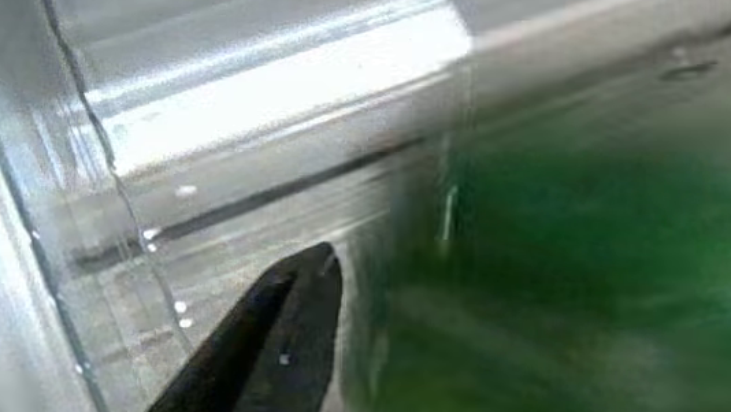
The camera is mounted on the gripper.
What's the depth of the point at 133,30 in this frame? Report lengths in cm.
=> The point at 133,30 sits about 28 cm away.
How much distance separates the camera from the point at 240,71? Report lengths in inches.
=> Maybe 11 in.
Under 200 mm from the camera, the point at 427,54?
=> no
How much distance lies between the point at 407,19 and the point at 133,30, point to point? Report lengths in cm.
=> I'd say 8 cm.
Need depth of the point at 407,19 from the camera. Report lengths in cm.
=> About 29 cm.
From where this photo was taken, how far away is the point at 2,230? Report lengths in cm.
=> Roughly 22 cm.
